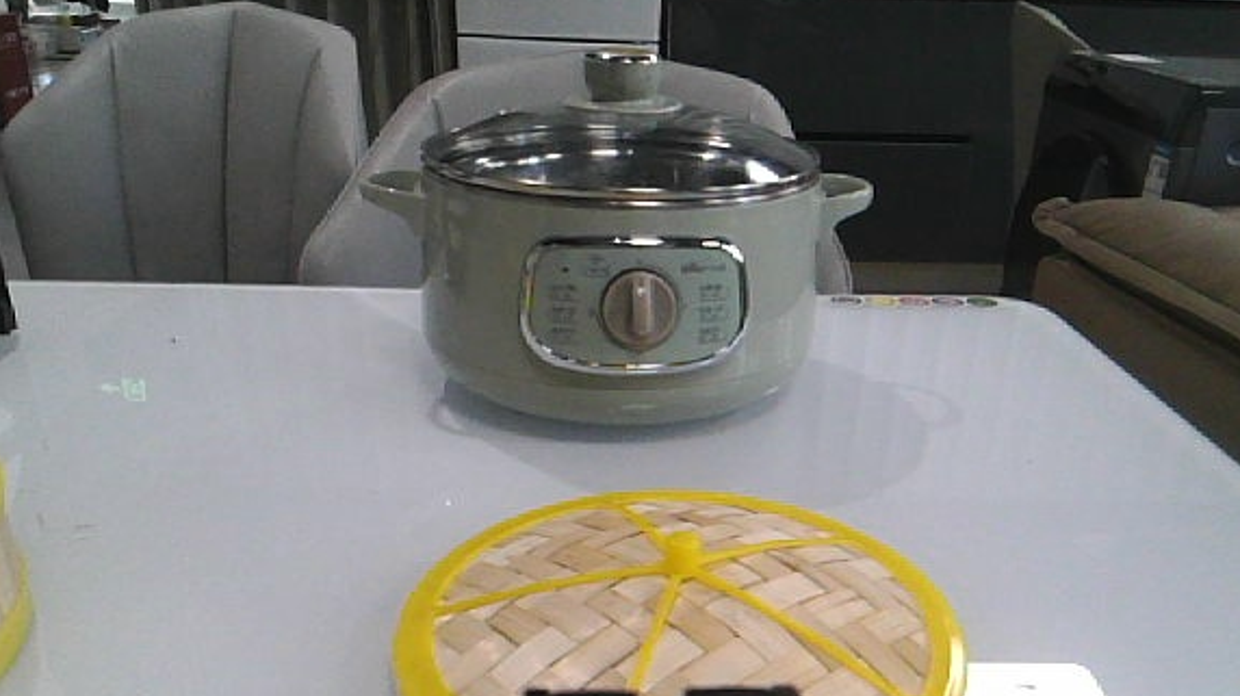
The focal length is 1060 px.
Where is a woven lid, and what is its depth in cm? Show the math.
Pixel: (653, 593)
Edge pixels: (395, 646), (961, 649)
Span in the image = sqrt((961 - 395)^2 + (649 - 646)^2) = 566 px
True span: about 21.5 cm
Distance = focal length * true span / span in the image = 1060 * 21.5 / 566 = 40.3 cm
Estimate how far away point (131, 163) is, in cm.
144.5
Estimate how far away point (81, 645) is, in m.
0.427
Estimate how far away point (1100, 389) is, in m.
0.718
